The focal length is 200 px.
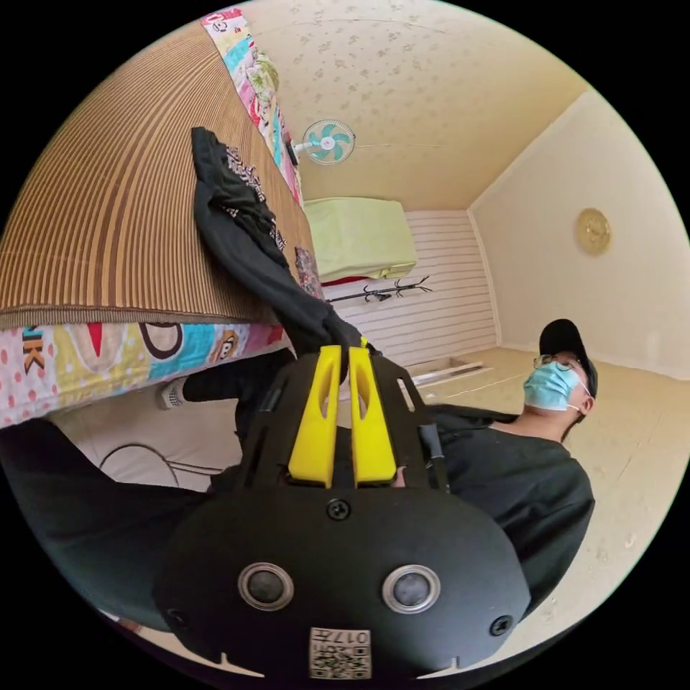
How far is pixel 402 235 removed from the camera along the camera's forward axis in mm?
2379

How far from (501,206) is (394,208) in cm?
161.1

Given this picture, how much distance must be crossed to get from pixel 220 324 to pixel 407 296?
2.786 m

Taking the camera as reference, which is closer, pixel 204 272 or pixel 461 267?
pixel 204 272

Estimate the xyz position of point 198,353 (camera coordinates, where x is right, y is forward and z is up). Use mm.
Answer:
(-257, 292, -4)

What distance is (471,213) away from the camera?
2591mm

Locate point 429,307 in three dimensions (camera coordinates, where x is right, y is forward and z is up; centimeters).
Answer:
(119.5, 281.0, 63.5)

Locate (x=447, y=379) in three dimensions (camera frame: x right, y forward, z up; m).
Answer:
(1.057, 2.002, -0.298)

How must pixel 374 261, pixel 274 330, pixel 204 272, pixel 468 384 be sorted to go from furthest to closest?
pixel 374 261 → pixel 468 384 → pixel 274 330 → pixel 204 272

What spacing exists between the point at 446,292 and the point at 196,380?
123.15 inches

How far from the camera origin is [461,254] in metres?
2.702

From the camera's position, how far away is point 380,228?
7.597ft

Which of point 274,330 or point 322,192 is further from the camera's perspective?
point 322,192

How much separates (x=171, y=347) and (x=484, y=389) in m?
1.969

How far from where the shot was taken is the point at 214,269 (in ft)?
1.066

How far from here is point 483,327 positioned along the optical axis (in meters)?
2.828

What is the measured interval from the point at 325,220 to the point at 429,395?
90.30 inches

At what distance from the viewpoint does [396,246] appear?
238.3 cm

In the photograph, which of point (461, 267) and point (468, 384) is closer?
point (468, 384)

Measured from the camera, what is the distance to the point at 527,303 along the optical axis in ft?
6.793

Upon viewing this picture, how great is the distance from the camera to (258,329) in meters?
0.481

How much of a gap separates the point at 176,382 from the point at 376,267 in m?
2.393

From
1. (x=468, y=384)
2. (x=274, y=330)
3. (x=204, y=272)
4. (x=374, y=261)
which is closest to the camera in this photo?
(x=204, y=272)
